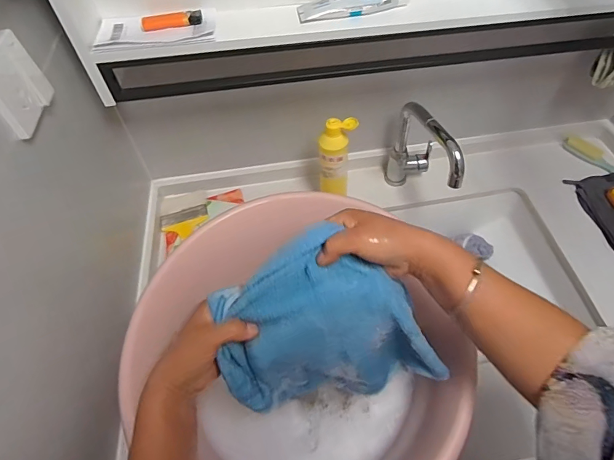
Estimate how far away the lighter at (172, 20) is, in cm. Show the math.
Endpoints: (141, 25), (202, 16)
Real span: about 8.7 cm
Apparent span = sqrt((202 - 141)^2 + (25 - 16)^2) = 62 px
Focal length: about 420 px
Depth = focal length * real span / apparent span = 420 * 8.7 / 62 = 58.9 cm
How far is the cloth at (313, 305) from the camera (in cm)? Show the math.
Endpoints: (215, 359), (417, 321)
Real span: about 22.1 cm
Apparent span = sqrt((417 - 215)^2 + (359 - 321)^2) = 206 px
Depth = focal length * real span / apparent span = 420 * 22.1 / 206 = 45.1 cm
